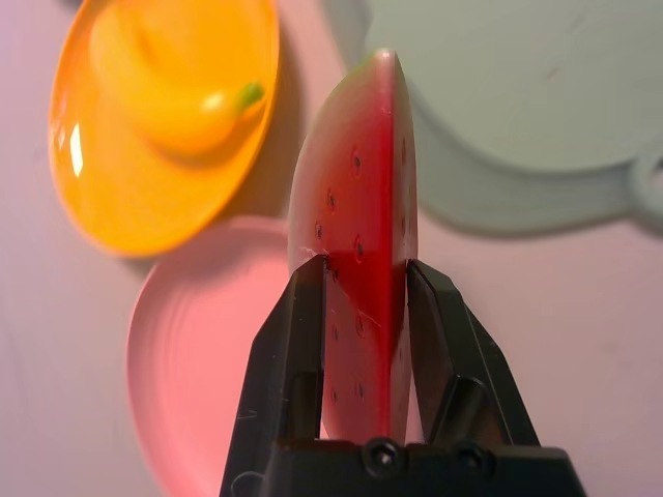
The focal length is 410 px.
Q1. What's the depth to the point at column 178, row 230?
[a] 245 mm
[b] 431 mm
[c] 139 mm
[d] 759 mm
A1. a

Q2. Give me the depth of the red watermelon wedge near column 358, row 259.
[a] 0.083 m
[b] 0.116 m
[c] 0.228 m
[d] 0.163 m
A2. b

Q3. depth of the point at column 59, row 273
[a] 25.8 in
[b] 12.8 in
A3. b

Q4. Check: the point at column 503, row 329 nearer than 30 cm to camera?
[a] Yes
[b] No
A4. a

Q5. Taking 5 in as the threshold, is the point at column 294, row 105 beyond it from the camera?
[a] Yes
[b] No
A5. a

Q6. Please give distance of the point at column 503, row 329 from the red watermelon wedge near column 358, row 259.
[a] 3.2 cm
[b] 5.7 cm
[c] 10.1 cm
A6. c

